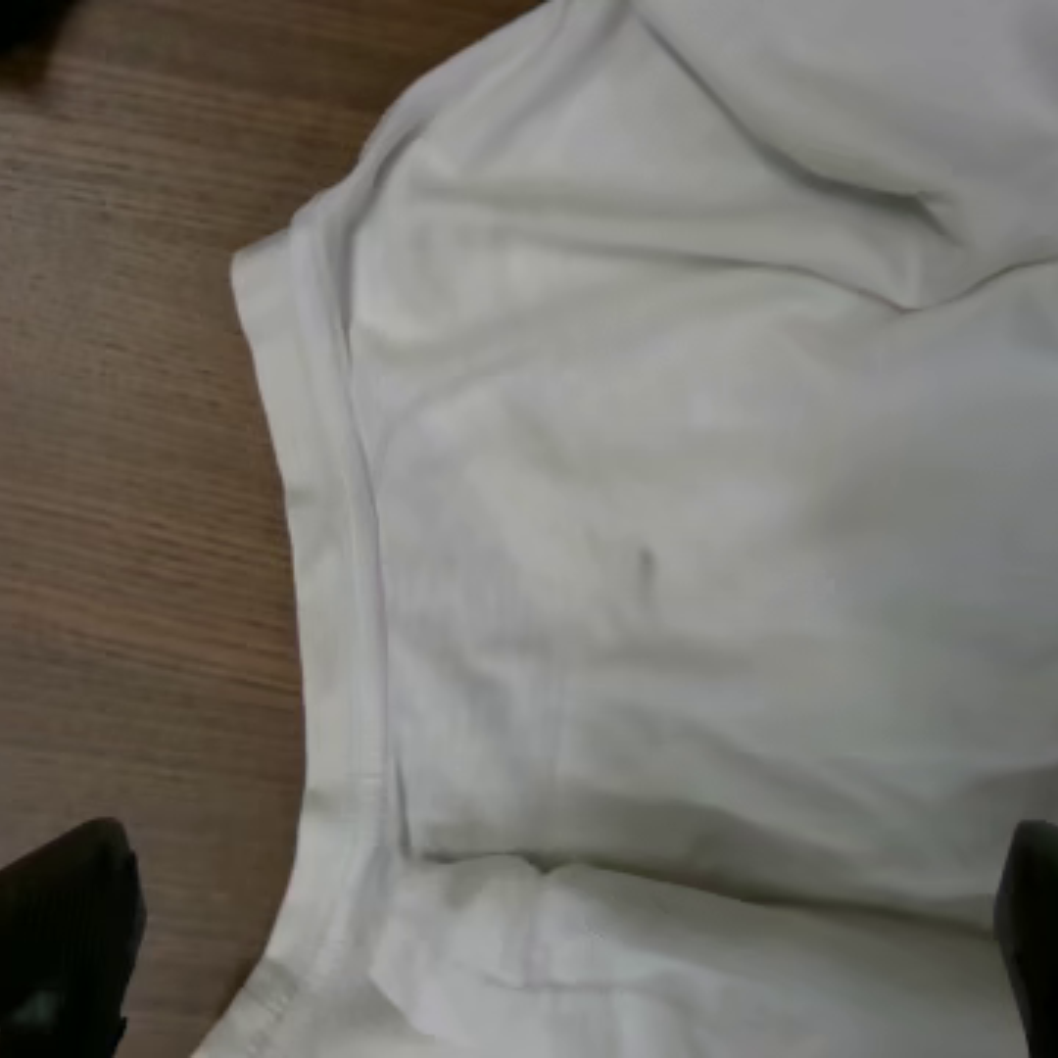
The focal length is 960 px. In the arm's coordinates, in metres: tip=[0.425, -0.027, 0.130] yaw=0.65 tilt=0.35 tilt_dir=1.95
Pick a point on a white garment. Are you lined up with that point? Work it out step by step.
White garment: at (886, 357)
Spot straight below the gripper: (518, 599)
Gap right in the picture ≈ 0.090 m
Gap up in the picture ≈ 0.059 m
Picture right, in the arm's axes = (cos(yaw), sin(yaw)) = (cos(0.65), sin(0.65)) = (0.796, 0.605)
Picture up, in the arm's axes = (-sin(yaw), cos(yaw)) = (-0.605, 0.796)
Move = gap right × picture right + gap up × picture up = 0.090 × (0.796, 0.605) + 0.059 × (-0.605, 0.796) = (0.036, 0.101) m
New position = tip + move = (0.425, -0.027) + (0.036, 0.101) = (0.461, 0.074) m
Length of the move = √(0.036² + 0.101²) = 0.107 m
Lined up (within 0.02 m)? 0.107 ≥ 0.02, so no
